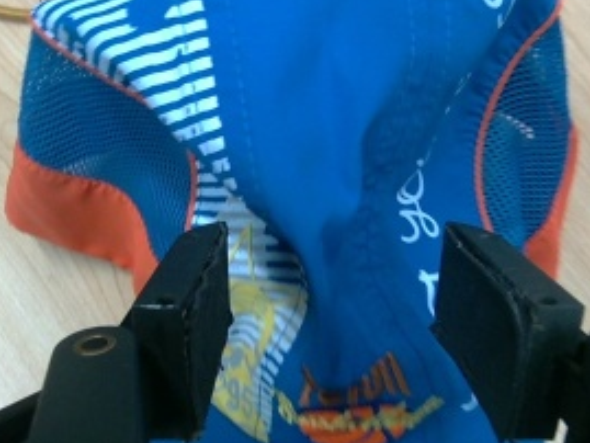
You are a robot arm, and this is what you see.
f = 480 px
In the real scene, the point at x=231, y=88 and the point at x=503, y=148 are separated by 8.3 cm, point to point.
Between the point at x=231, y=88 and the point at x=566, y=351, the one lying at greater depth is the point at x=231, y=88.
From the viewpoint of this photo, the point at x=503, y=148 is 14.2 cm away.
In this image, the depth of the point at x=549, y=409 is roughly 7.3 cm.
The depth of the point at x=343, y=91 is 11.8 cm.
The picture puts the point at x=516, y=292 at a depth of 7.4 cm.
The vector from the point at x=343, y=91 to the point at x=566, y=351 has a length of 7.6 cm.
